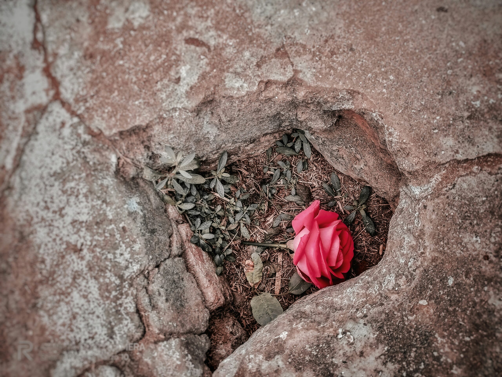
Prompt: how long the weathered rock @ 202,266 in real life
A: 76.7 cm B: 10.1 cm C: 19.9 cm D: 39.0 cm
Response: B

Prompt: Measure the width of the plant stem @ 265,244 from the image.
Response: 0.4 cm

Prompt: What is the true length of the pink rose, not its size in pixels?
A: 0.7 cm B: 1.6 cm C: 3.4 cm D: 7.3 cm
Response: D

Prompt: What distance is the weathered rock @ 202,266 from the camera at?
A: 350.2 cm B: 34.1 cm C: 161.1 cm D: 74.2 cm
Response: B

